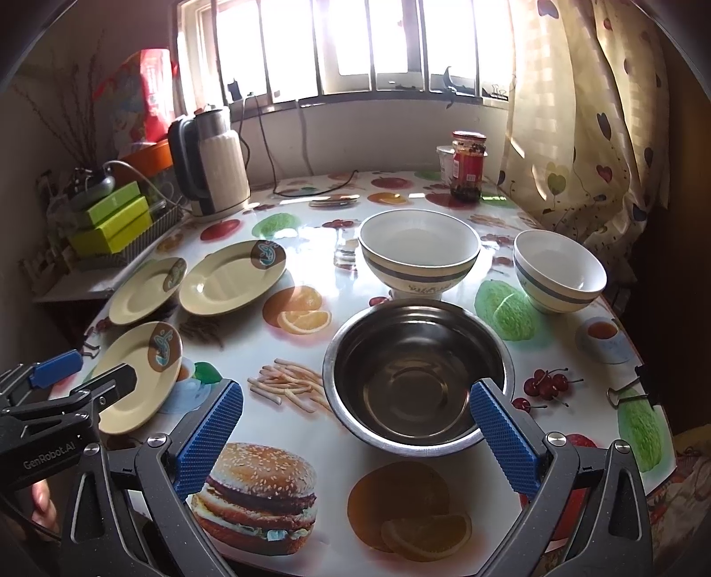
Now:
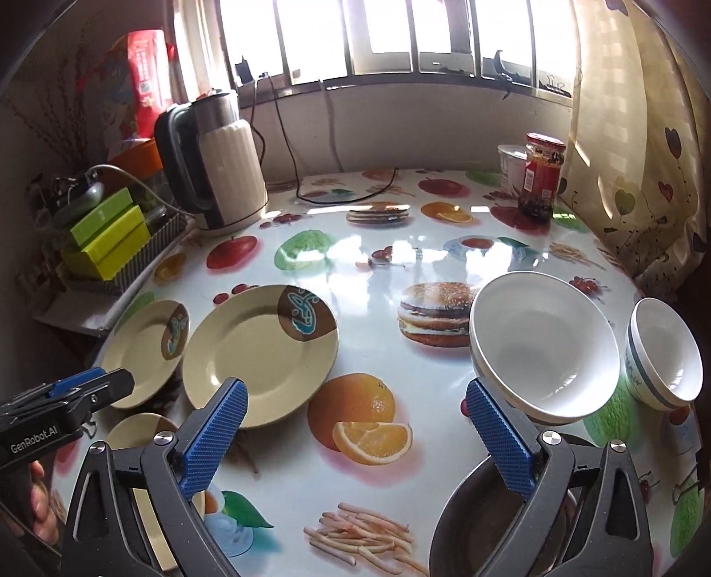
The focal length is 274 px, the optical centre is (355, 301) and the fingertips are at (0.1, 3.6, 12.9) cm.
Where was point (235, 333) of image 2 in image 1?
[219, 270]
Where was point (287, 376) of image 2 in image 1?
[252, 288]
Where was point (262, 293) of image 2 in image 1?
[240, 246]
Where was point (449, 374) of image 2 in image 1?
[364, 285]
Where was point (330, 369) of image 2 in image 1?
[278, 279]
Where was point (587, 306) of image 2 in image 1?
[460, 226]
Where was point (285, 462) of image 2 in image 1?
[242, 337]
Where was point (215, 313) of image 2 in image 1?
[206, 260]
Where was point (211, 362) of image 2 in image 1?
[200, 288]
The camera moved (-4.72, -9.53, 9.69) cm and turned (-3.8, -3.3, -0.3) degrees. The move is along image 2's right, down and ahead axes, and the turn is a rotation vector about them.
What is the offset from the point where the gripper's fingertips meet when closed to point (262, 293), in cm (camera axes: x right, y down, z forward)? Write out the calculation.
Match in image 1: (240, 246)
Lens distortion: too large to triangulate
Depth by eye ~ 26.7 cm
Right of the camera ~ -9.4 cm
Down from the camera ~ -0.8 cm
Offset = (right, down, depth) - fingertips = (-9.4, -0.8, 26.7) - (0.1, 3.6, 12.9) = (-9.5, -4.4, 13.8) cm
Between the fingers? no
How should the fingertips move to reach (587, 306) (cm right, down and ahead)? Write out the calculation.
Match in image 1: (460, 226)
Lens distortion: too large to triangulate
Depth by eye ~ 14.4 cm
Right of the camera ~ 16.7 cm
Down from the camera ~ 0.4 cm
Offset = (right, down, depth) - fingertips = (16.7, 0.4, 14.4) - (0.1, 3.6, 12.9) = (16.6, -3.2, 1.5) cm
Between the fingers? no
